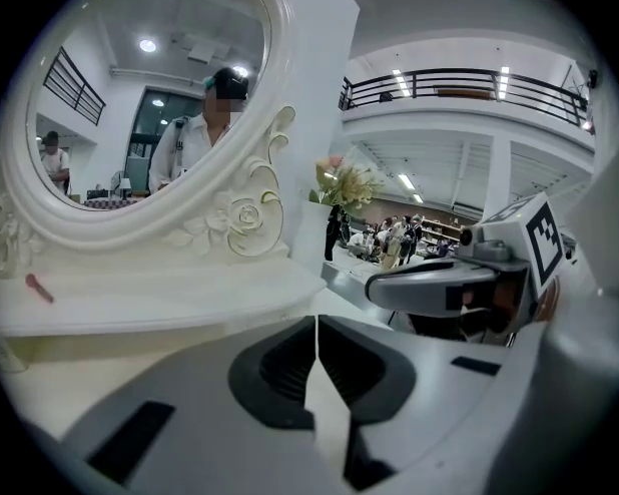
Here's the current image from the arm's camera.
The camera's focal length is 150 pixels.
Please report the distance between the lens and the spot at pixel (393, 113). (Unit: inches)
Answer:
61.3 in
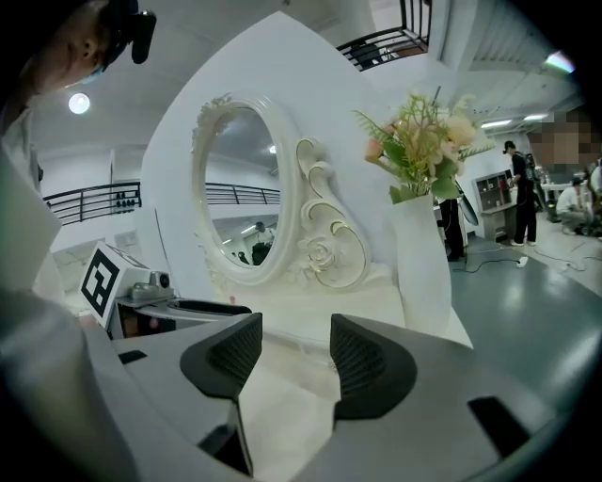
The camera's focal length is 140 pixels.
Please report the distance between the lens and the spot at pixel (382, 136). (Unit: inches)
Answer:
5.2 in
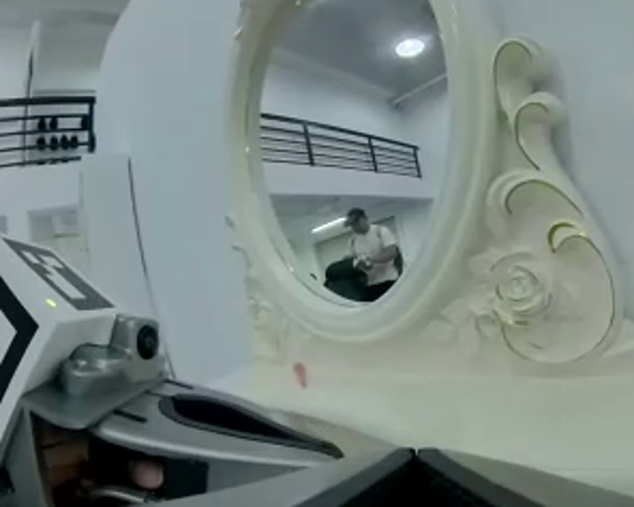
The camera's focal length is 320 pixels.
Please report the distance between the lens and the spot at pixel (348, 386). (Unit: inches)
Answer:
16.5 in
